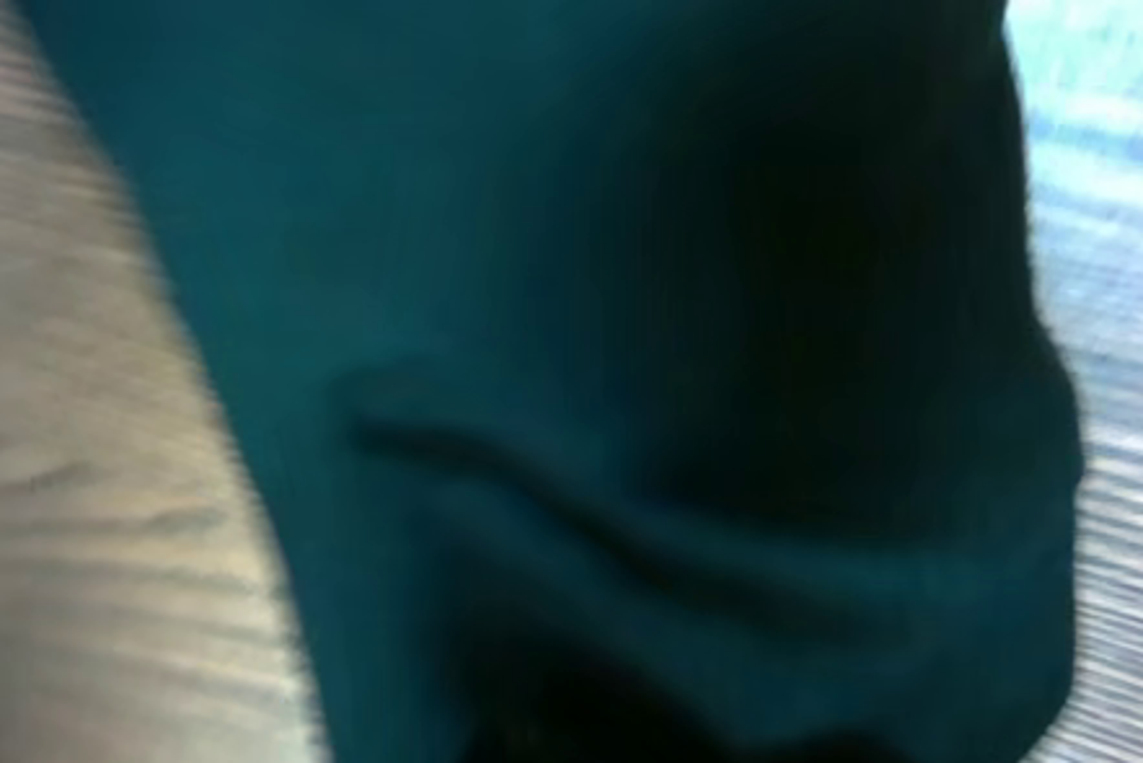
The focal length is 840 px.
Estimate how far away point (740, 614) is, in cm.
17.9
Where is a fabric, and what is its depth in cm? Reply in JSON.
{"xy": [593, 244], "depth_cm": 16.7}
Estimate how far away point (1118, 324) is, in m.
0.143
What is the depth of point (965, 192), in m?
0.143
